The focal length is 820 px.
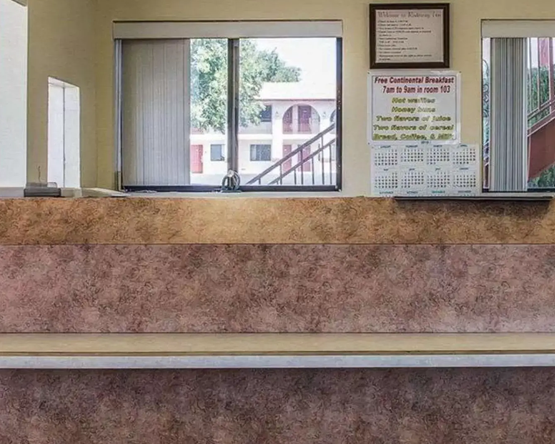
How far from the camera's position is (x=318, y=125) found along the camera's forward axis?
16.1ft

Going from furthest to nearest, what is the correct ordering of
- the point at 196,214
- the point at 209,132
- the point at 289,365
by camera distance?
the point at 209,132, the point at 196,214, the point at 289,365

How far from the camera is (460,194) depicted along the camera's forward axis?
2.19 metres

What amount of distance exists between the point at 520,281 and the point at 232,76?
3.11m

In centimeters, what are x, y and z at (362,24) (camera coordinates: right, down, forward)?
(51, -116, 475)

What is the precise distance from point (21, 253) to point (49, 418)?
17.9 inches

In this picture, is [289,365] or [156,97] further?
[156,97]

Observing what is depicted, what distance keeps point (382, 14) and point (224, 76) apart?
3.33ft

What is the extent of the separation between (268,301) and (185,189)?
9.38 ft

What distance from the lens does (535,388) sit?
2087 millimetres

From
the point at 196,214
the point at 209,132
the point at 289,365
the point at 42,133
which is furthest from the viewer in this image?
the point at 209,132

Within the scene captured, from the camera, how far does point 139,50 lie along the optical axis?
4991 millimetres

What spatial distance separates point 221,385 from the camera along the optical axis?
2179 mm

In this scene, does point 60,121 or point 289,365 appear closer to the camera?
point 289,365

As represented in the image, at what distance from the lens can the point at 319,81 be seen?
4881 millimetres

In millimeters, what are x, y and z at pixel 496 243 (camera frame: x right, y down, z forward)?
(594, 58, 2168)

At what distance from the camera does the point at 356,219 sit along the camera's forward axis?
7.39 ft

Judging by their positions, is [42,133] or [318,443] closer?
[318,443]

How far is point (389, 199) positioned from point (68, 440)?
1.07m

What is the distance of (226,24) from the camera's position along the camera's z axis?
15.9ft

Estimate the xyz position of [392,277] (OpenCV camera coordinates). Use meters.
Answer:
(0.31, 0.15, 2.20)

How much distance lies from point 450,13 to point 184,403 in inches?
128

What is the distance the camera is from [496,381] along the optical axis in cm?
210
